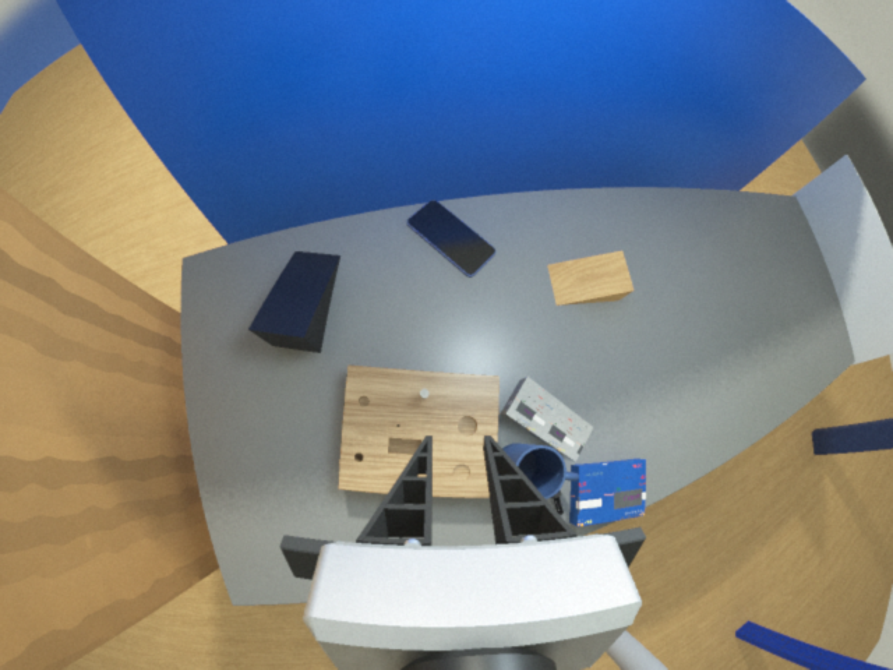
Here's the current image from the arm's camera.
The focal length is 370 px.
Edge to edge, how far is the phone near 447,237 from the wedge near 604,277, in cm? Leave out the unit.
8.9
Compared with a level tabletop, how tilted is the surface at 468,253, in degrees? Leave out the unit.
0
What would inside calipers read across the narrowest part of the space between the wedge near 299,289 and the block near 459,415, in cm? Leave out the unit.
5.2
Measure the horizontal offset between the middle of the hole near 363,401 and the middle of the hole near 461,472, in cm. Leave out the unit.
15.5
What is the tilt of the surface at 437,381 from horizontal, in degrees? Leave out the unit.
0
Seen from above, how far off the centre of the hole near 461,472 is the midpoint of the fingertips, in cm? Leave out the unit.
6.8
